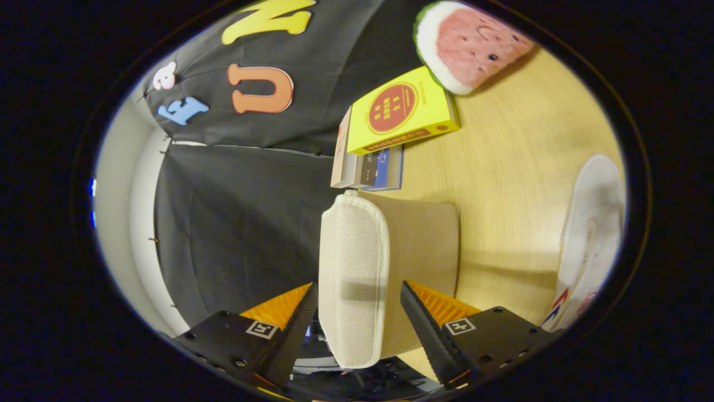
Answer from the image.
Along the viewing axis, the yellow book at [401, 112] lies beyond the storage box at [424, 245] by 9.6 centimeters.
In camera coordinates, the point at [402, 248] has a depth of 17.5 centimeters.
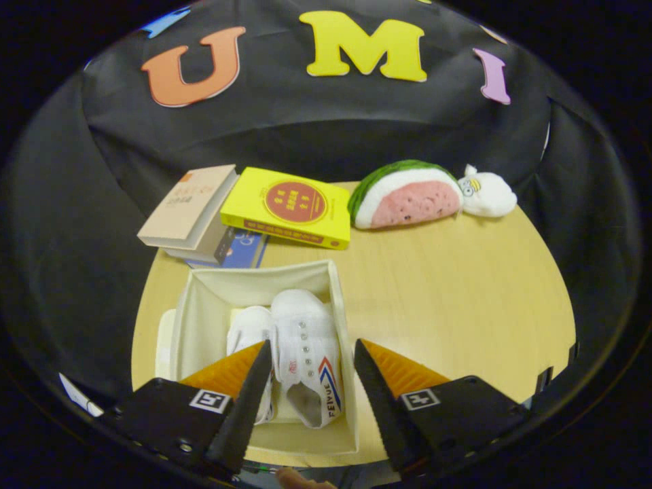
In camera coordinates, the round pale wooden table at [454, 285] has a depth of 38.9 centimeters.
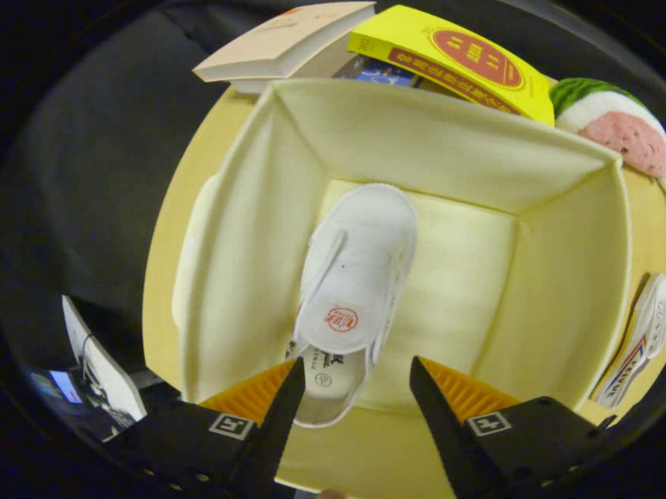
In camera coordinates, the point at [225, 237] has a depth of 11.8 centimeters.
